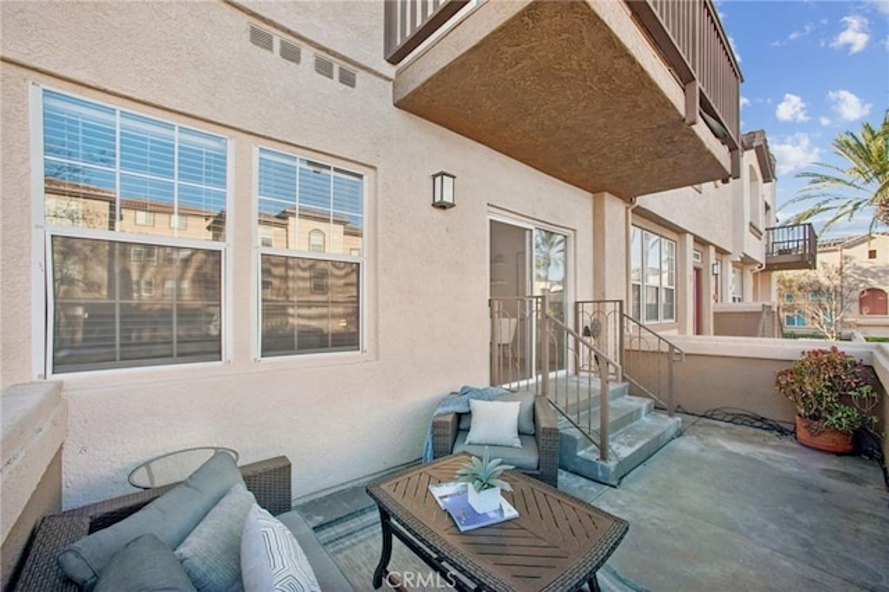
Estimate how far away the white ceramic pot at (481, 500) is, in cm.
200.4
